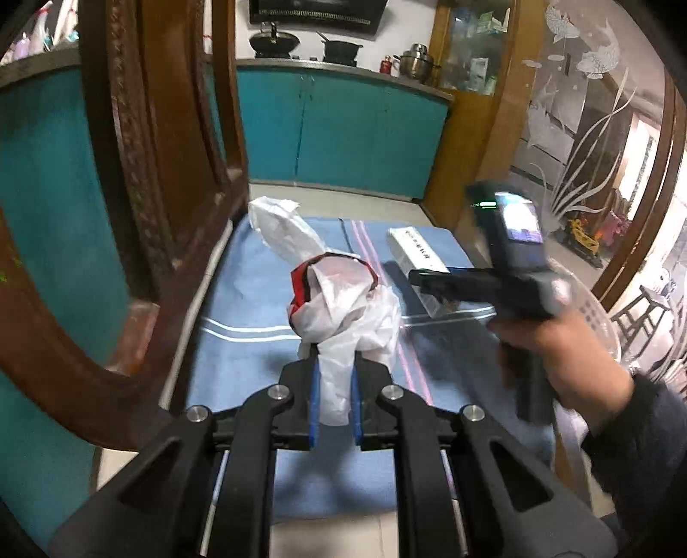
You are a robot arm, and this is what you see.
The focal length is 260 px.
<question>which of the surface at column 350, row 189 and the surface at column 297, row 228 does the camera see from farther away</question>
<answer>surface at column 350, row 189</answer>
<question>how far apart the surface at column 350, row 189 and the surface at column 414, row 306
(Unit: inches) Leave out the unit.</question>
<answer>55.2</answer>
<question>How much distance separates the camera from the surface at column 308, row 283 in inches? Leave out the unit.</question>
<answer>5.1</answer>
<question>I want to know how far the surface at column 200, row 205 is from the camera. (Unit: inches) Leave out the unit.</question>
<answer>9.2</answer>
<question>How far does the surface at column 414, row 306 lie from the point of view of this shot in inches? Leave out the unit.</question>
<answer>12.9</answer>
